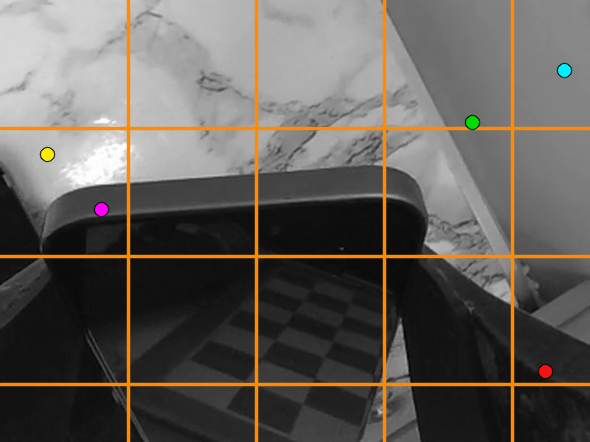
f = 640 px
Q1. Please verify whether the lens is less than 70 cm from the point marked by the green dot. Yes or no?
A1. yes

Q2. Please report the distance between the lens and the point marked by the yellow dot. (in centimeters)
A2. around 23.9 cm

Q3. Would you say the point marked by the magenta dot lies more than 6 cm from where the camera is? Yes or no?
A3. yes

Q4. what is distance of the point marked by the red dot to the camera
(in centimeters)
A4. around 7.8 cm

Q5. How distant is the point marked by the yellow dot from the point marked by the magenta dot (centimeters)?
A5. around 14.8 cm

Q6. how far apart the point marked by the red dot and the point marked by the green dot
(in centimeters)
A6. around 28.1 cm

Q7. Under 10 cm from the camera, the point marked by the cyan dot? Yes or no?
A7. no

